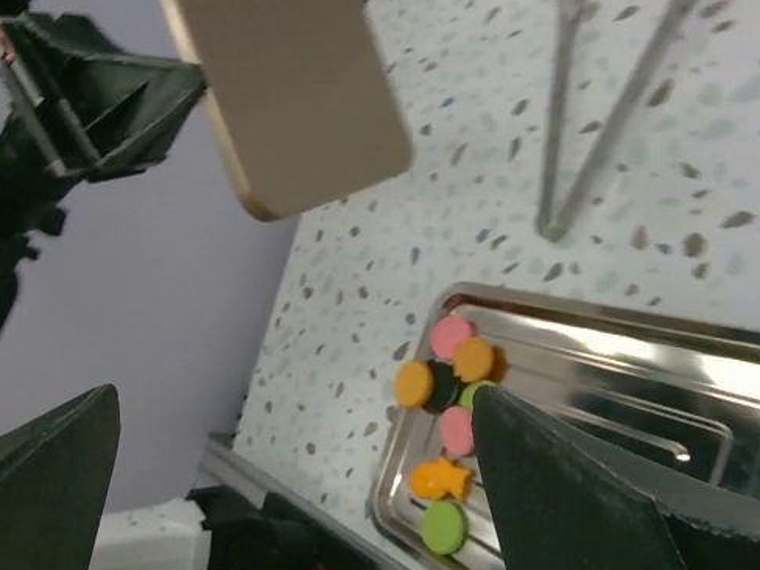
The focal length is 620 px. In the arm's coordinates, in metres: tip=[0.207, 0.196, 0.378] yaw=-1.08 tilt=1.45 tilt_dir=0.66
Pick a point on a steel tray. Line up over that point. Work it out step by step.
Steel tray: at (687, 394)
Going straight down, the gripper lands: right of the picture
Error right in the picture ≈ -0.038 m
Error up in the picture ≈ 0.101 m
Picture right, in the arm's axes = (cos(yaw), sin(yaw)) = (cos(-1.08), sin(-1.08)) = (0.471, -0.882)
Picture up, in the arm's axes = (-sin(yaw), cos(yaw)) = (0.882, 0.471)
Move = error right × picture right + error up × picture up = -0.038 × (0.471, -0.882) + 0.101 × (0.882, 0.471) = (0.071, 0.081) m
Target = tip + move = (0.207, 0.196) + (0.071, 0.081) = (0.278, 0.277) m
Distance to move = √(0.071² + 0.081²) = 0.108 m
Lined up before moving (within 0.02 m)? 0.108 ≥ 0.02, so no
